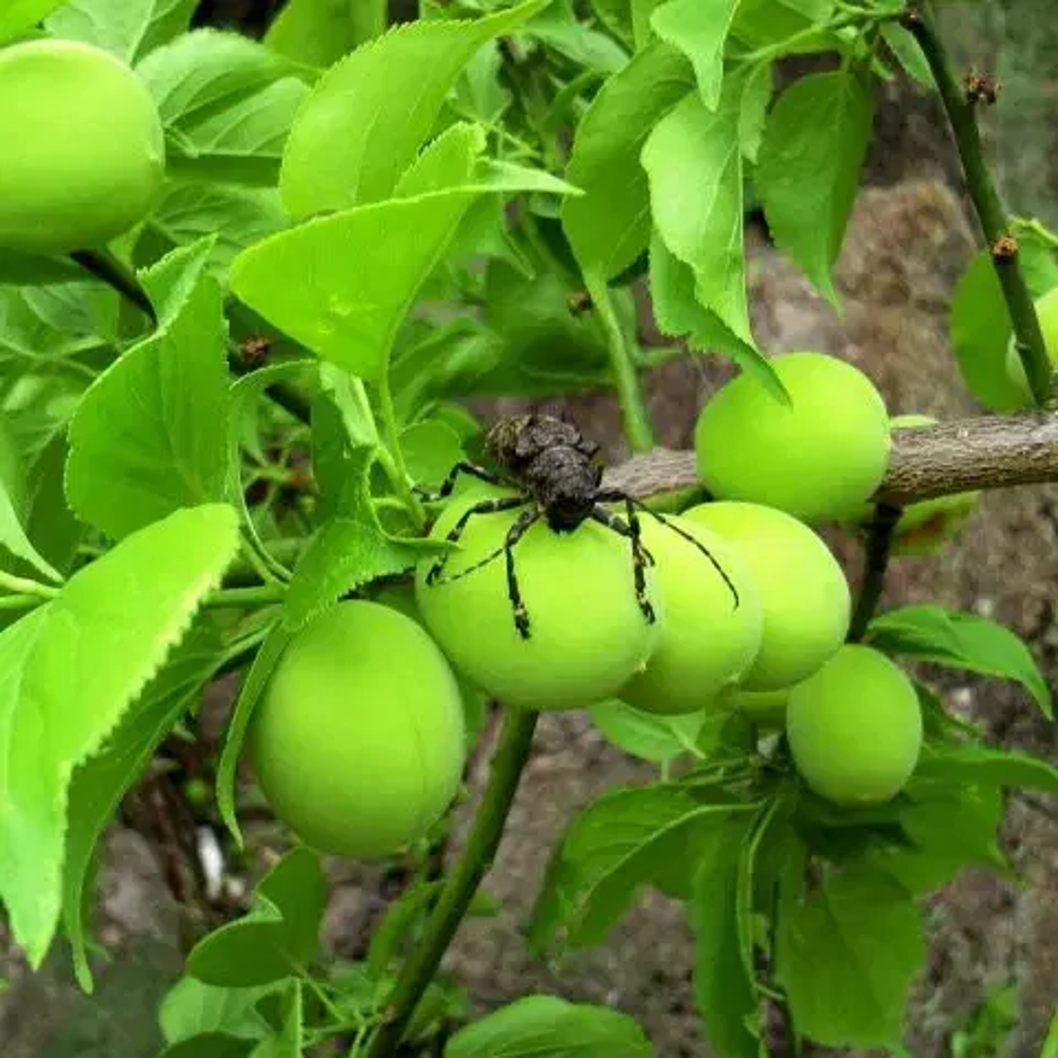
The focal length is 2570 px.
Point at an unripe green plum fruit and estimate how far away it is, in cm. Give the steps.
Position in the image: (360, 732)
Endpoints: (351, 856), (369, 602)
Size in pixels = √((369 − 351)² + (856 − 602)²) = 255 px
True size ≈ 3.2 cm
Depth = focal length × true size / size in pixels = 2570 × 3.2 / 255 = 32.3 cm
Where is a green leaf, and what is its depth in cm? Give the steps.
Position in the image: (124, 772)
Endpoints: (80, 984), (203, 622)
Size in pixels = √((203 − 80)² + (984 − 622)²) = 382 px
True size ≈ 4.9 cm
Depth = focal length × true size / size in pixels = 2570 × 4.9 / 382 = 33.0 cm
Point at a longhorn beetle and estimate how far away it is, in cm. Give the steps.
Position in the image: (552, 499)
Endpoints: (457, 463), (737, 591)
Size in pixels = √((737 − 457)² + (591 − 463)²) = 308 px
True size ≈ 4.0 cm
Depth = focal length × true size / size in pixels = 2570 × 4.0 / 308 = 33.4 cm
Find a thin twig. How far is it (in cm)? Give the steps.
Position in the image: (873, 567)
Endpoints: (856, 642), (887, 503)
Size in pixels = √((887 − 856)² + (642 − 503)²) = 142 px
True size ≈ 2.3 cm
Depth = focal length × true size / size in pixels = 2570 × 2.3 / 142 = 41.6 cm
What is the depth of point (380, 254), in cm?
29.6
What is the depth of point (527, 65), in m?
0.537
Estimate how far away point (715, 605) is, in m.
0.338
